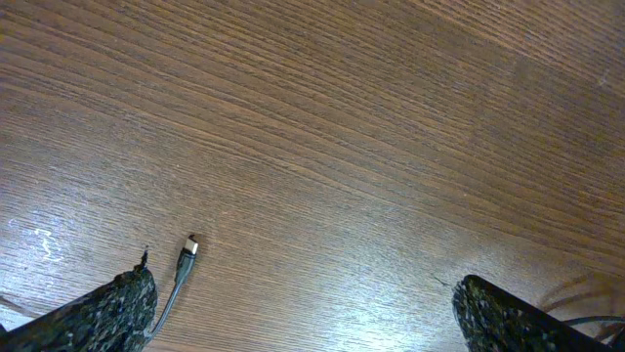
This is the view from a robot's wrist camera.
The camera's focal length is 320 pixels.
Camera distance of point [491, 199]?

About 202 mm.

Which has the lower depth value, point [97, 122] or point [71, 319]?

Point [71, 319].

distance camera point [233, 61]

About 161 mm.

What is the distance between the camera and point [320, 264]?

About 207 mm.

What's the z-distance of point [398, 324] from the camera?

About 230 mm.

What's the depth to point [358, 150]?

About 183 mm.

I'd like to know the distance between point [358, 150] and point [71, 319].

About 147 mm.

